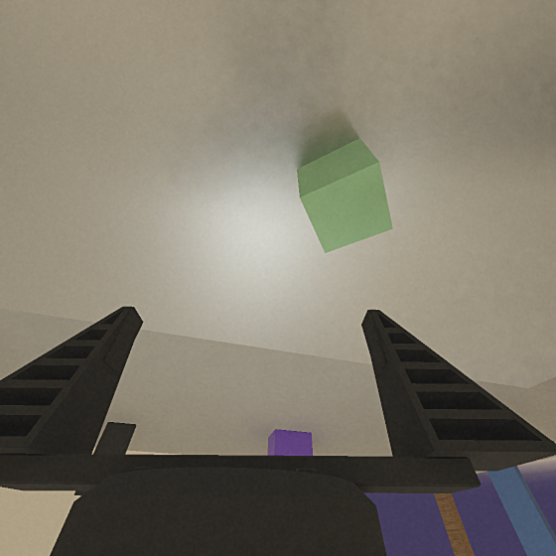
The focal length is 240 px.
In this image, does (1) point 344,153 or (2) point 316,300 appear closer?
(1) point 344,153

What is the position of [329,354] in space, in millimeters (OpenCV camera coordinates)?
(55, 82, 262)

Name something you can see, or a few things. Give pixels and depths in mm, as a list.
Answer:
- block [345, 196]: 105 mm

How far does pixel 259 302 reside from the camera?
0.673 feet

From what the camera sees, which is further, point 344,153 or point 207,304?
point 207,304

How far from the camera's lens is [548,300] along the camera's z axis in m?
0.197

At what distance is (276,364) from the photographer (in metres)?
1.593

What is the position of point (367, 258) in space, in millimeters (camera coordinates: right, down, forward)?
(63, -14, 171)

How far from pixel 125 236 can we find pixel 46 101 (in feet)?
0.241

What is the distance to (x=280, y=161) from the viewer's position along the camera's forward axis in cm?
12.8

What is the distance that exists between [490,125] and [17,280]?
323mm

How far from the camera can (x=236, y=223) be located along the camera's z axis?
6.06 inches

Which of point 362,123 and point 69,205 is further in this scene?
point 69,205

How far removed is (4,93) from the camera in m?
0.110

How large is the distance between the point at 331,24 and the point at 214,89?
0.052 meters

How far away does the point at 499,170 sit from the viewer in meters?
0.129

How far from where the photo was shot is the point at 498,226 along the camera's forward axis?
0.152m

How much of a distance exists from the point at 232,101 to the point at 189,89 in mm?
19
